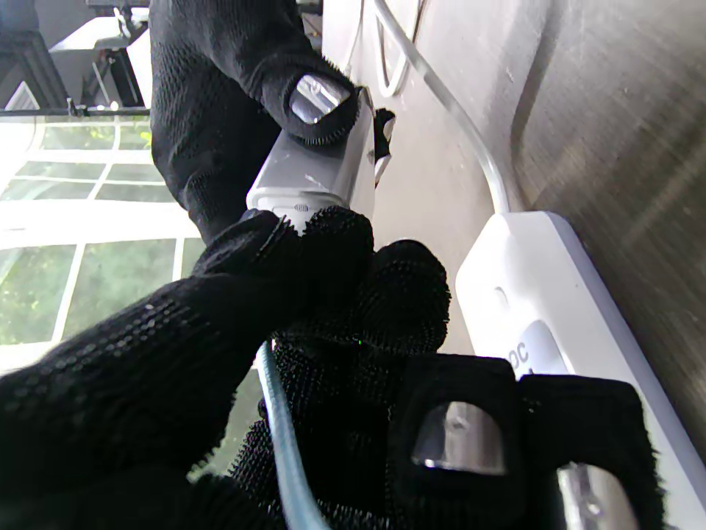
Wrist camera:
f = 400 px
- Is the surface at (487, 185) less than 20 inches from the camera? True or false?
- True
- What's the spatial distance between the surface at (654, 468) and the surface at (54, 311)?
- 33.3 inches
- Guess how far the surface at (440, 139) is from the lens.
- 9.9 inches
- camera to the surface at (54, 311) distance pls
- 27.4 inches
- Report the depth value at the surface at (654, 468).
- 2.3 inches
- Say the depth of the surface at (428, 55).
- 10.5 inches
